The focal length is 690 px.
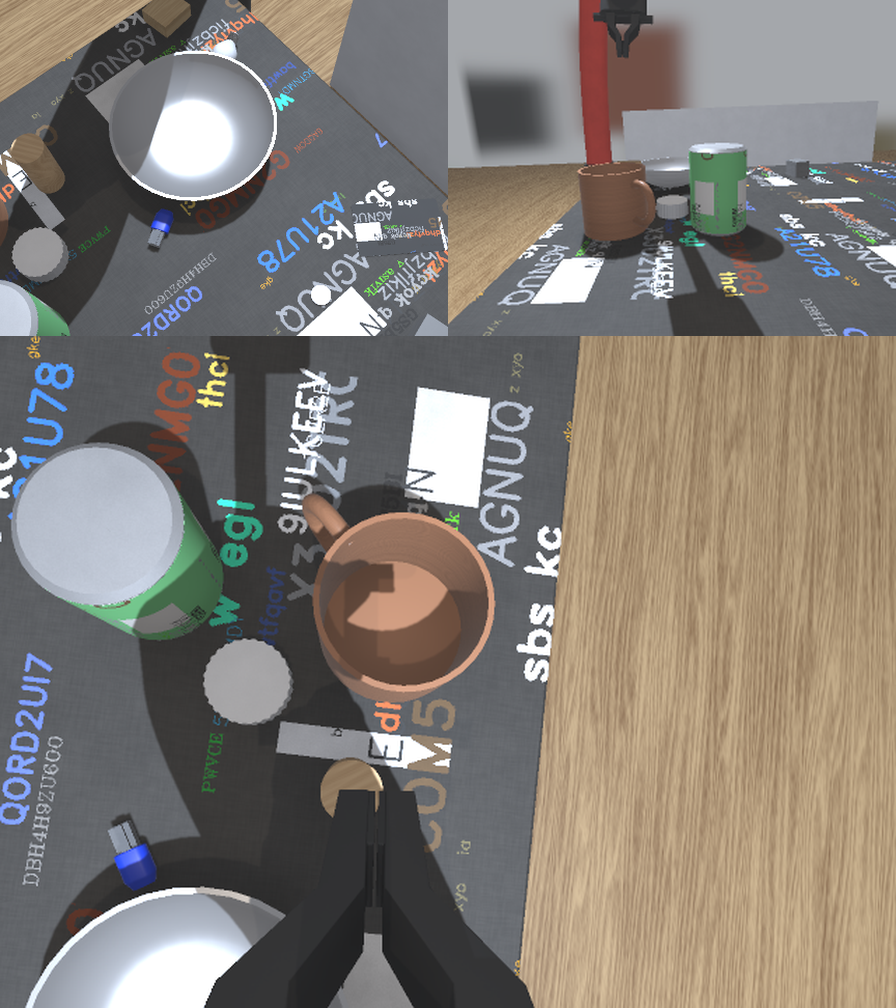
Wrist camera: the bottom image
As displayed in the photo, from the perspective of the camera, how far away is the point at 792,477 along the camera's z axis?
1232 mm

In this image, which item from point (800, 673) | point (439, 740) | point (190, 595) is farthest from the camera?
point (800, 673)

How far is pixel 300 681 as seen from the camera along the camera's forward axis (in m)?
0.404

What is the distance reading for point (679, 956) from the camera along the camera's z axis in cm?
111.2

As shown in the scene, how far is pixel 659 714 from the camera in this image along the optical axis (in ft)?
3.774

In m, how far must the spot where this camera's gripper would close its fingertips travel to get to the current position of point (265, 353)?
0.366

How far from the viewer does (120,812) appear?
381 mm

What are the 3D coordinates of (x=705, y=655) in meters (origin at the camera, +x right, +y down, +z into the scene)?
(0.428, -0.027, 1.173)

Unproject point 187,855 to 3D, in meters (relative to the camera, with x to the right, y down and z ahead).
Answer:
(-0.150, 0.105, 0.384)

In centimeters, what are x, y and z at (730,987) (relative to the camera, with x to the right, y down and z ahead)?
(44.5, 50.0, 111.9)

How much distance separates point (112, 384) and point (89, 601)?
0.193 metres

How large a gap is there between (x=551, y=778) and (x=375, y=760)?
2.445ft

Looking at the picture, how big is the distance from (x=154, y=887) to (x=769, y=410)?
4.152 feet

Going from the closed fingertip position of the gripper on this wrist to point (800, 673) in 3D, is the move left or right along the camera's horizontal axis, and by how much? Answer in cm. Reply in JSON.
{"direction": "right", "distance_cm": 60.5}

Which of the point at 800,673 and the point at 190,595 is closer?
the point at 190,595

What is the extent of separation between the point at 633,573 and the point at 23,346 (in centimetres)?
95.6

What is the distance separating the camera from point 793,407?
1.248m

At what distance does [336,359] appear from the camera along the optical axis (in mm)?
429

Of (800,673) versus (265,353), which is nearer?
(265,353)

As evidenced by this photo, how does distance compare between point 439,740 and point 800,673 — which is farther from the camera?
point 800,673

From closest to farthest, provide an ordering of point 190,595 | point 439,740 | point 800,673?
point 190,595 → point 439,740 → point 800,673

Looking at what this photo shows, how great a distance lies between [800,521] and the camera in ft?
4.020

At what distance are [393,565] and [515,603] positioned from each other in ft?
0.262

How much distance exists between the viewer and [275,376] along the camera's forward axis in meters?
0.422

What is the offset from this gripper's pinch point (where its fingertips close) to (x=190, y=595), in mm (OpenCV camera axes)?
(-116, -74, 186)

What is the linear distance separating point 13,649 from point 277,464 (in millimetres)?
189
